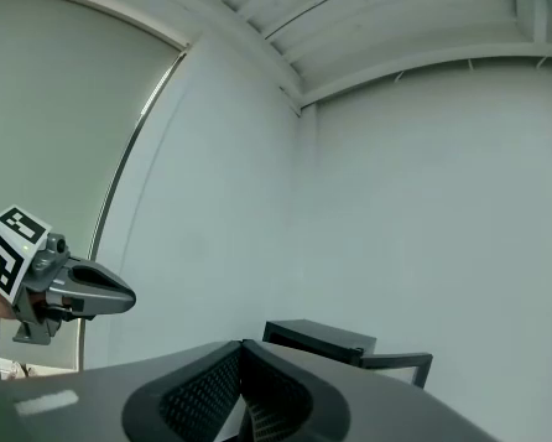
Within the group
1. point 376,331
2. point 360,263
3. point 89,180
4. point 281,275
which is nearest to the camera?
point 89,180

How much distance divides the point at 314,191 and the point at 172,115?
931 mm

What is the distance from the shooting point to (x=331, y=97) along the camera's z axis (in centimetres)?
149.4

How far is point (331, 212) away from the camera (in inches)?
44.92

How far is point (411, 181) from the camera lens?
91.2 cm

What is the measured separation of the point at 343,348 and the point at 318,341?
8.7cm

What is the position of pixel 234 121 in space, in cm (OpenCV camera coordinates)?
(-21.9, -56.9, 101.1)

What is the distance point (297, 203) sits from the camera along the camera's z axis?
51.22 inches

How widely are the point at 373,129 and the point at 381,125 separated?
0.06 meters

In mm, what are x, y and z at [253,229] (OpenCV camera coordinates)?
(-126, 46, 1034)

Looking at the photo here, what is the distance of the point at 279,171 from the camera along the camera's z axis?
4.138ft

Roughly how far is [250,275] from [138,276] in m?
0.58

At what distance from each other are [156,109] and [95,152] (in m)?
0.32

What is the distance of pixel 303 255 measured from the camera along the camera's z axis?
3.749 ft

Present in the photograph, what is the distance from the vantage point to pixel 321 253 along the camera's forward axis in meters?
1.08

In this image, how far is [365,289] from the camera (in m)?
0.86

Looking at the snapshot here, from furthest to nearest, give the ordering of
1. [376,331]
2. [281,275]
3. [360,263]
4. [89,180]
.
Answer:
[281,275], [360,263], [376,331], [89,180]

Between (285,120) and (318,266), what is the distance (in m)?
1.09

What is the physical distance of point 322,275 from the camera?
102.6cm

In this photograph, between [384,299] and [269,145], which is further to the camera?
[269,145]

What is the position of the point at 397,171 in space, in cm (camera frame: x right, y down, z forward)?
(67.2, -28.6, 97.5)

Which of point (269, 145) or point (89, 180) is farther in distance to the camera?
point (269, 145)

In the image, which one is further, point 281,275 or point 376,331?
point 281,275
